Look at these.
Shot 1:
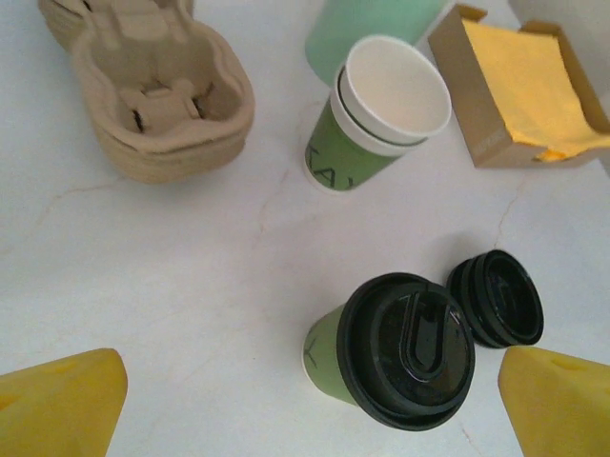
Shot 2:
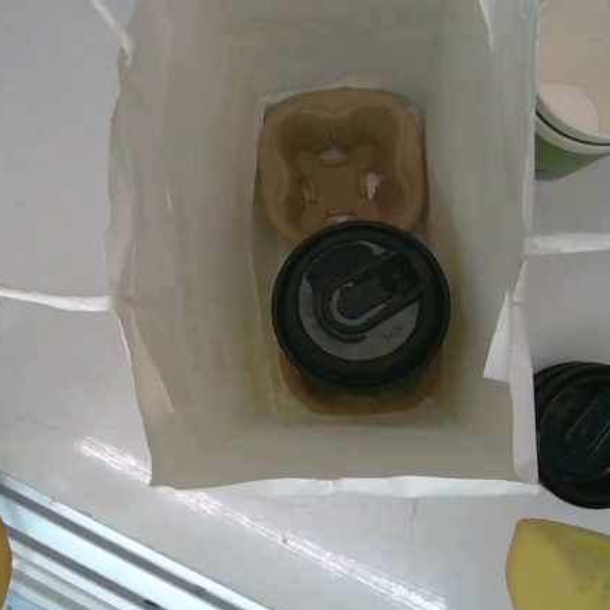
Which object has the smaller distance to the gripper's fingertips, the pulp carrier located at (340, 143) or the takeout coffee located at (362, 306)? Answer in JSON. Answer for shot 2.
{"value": "takeout coffee"}

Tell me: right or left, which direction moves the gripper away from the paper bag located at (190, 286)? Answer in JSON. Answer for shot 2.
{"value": "right"}

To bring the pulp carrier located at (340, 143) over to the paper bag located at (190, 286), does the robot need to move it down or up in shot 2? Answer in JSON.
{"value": "down"}

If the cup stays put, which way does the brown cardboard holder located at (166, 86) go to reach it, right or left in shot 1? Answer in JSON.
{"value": "right"}

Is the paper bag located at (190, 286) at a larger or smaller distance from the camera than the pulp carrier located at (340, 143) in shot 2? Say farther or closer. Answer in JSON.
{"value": "closer"}

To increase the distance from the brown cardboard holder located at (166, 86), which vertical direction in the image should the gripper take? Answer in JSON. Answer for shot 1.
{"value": "down"}

